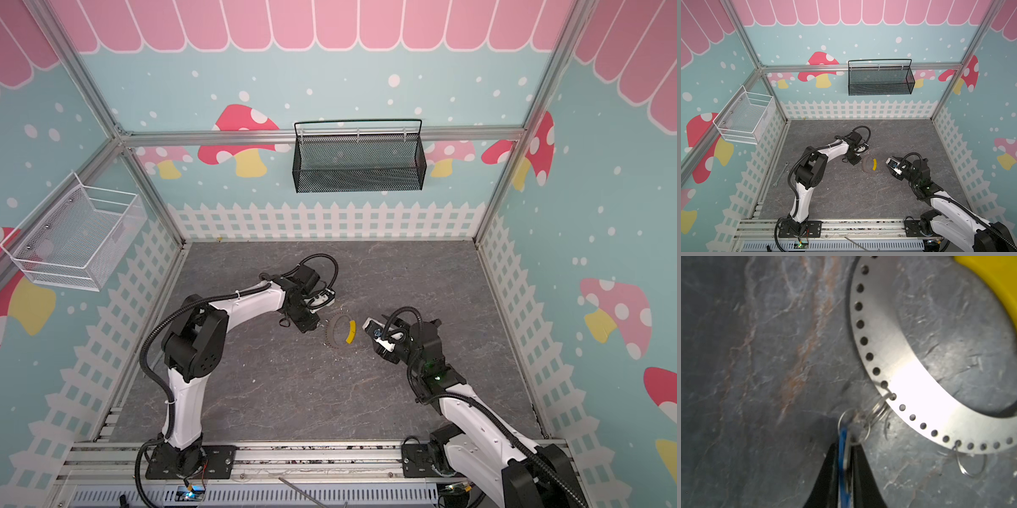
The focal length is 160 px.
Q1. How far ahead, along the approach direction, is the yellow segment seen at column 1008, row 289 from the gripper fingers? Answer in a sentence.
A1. The along-axis distance from the fingertips to the yellow segment seen at column 1008, row 289 works out to 2.5 cm.

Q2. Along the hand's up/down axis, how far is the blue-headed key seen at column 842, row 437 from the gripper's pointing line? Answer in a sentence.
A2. The gripper's vertical error to the blue-headed key seen at column 842, row 437, expressed in its own frame, is 1.0 cm up.

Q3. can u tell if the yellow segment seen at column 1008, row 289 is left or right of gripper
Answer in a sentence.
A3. The lateral correction needed for the yellow segment seen at column 1008, row 289 is to the right.

